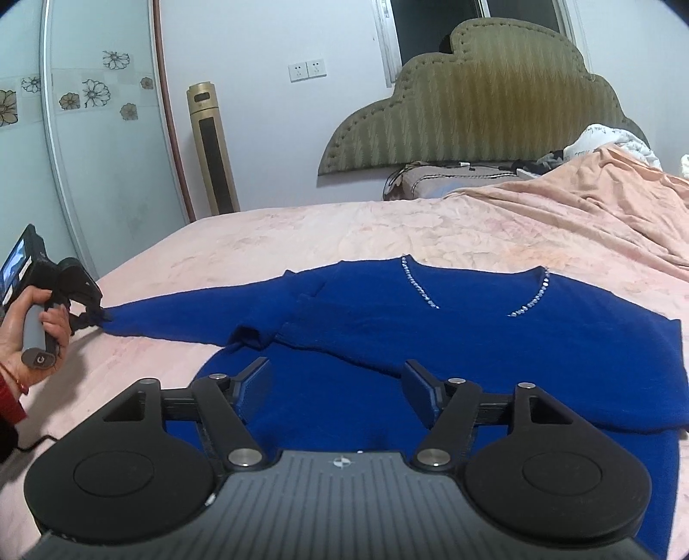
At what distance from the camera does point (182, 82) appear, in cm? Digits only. 125
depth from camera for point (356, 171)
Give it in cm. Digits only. 145
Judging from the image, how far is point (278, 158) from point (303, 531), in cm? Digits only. 158
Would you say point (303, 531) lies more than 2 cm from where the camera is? Yes.
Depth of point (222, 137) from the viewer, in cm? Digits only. 122
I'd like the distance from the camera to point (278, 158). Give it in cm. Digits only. 144
